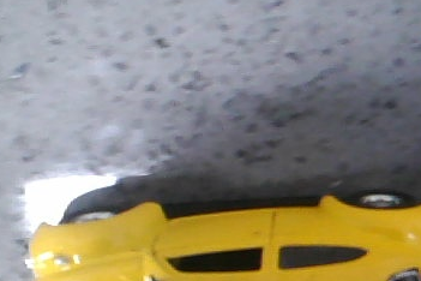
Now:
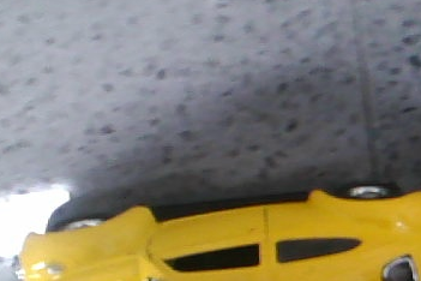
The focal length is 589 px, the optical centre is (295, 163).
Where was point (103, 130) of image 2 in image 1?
[389, 104]
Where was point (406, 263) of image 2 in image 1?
moved
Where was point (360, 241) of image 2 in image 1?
moved
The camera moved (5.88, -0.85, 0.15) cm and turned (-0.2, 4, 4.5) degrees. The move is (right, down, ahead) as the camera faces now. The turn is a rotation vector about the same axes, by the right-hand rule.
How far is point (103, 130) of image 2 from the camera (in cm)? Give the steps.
Same point in image 1: (389, 104)
Lens distortion: small
Without the rotation = (389, 104) rotated by (0.2, -4, -4.5) degrees = (342, 97)
Parallax in x = 342 − 103 = 239 px
Pixels from centre = 342 − 295 = 47 px
Depth = (focal length × move right − pixels from centre × move ahead) ÷ parallax = (589 × 5.88 − 47 × 0.15) ÷ 239 = (3463.32 − 7.05) ÷ 239 = 3456.27 ÷ 239 = 14.5 cm
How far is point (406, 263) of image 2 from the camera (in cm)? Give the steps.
Same point in image 1: it moved, so can't triangulate
Depth ≈ 11.4 cm
